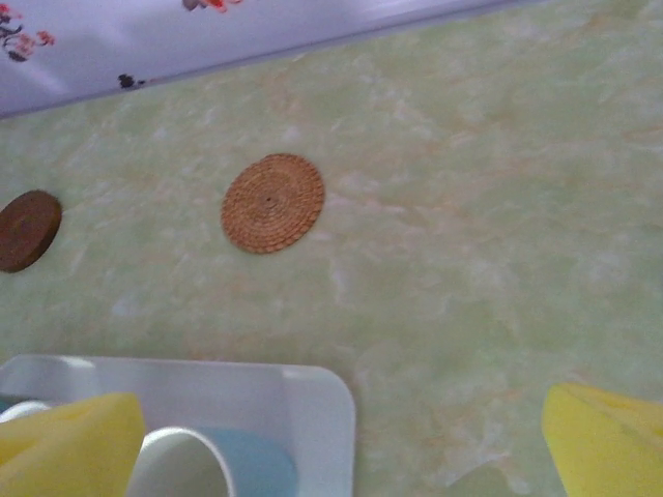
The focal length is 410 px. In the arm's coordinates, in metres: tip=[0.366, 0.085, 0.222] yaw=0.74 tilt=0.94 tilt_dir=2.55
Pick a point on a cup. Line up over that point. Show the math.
Cup: pixel (182, 461)
Going straight down, the gripper lands at: (442, 434)
Error right in the image ≈ -0.154 m
Error up in the image ≈ -0.013 m
Image right, in the arm's axes = (cos(yaw), sin(yaw)) = (cos(0.74), sin(0.74)) = (0.738, 0.674)
Image up, in the arm's axes = (-sin(yaw), cos(yaw)) = (-0.674, 0.738)
Move = error right × image right + error up × image up = -0.154 × (0.738, 0.674) + (-0.013) × (-0.674, 0.738) = (-0.105, -0.113) m
New position = tip + move = (0.366, 0.085) + (-0.105, -0.113) = (0.261, -0.028) m
Distance to move = √((-0.105)² + (-0.113)²) = 0.154 m
Lined up already (within 0.02 m)? 0.154 ≥ 0.02, so no
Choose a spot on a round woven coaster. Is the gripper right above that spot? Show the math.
Round woven coaster: pixel (272, 202)
Going straight down, the gripper lands at: (442, 434)
Error right in the image ≈ -0.130 m
Error up in the image ≈ 0.208 m
Image right, in the arm's axes = (cos(yaw), sin(yaw)) = (cos(0.74), sin(0.74)) = (0.738, 0.674)
Image up, in the arm's axes = (-sin(yaw), cos(yaw)) = (-0.674, 0.738)
Move = error right × image right + error up × image up = -0.130 × (0.738, 0.674) + 0.208 × (-0.674, 0.738) = (-0.236, 0.066) m
New position = tip + move = (0.366, 0.085) + (-0.236, 0.066) = (0.130, 0.151) m
Distance to move = √((-0.236)² + 0.066²) = 0.245 m
Lined up (within 0.02 m)? 0.245 ≥ 0.02, so no
